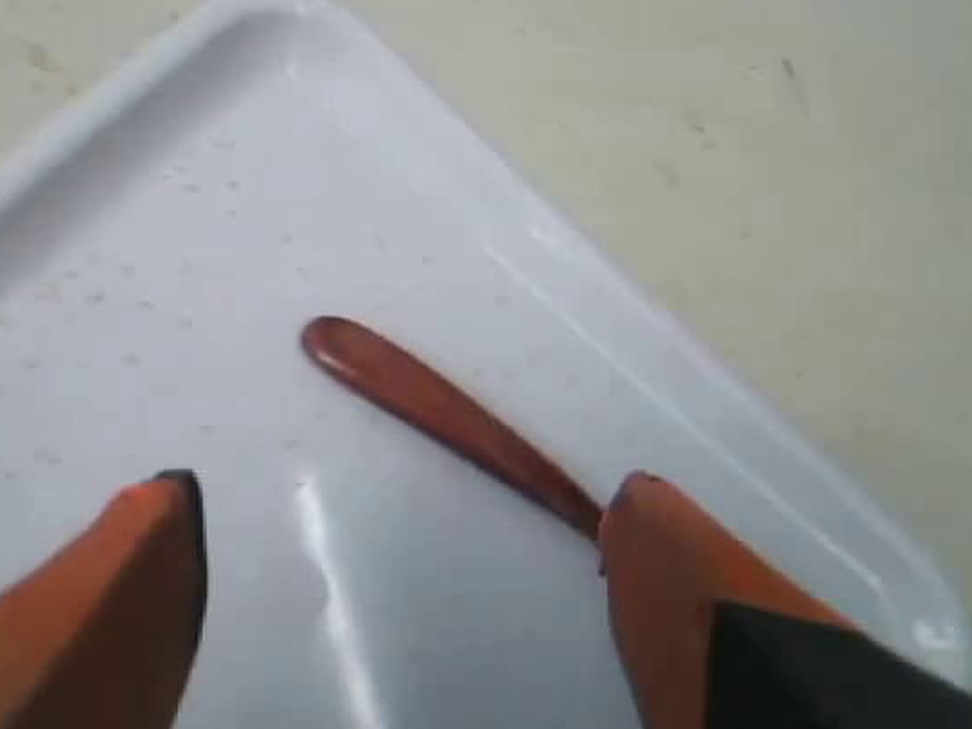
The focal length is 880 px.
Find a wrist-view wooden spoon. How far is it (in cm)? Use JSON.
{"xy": [345, 349], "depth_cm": 18.9}
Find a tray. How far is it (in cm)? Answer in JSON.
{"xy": [81, 331], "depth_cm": 17.7}
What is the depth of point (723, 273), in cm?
25.1
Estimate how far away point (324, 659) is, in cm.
17.9
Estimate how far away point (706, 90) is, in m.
0.275
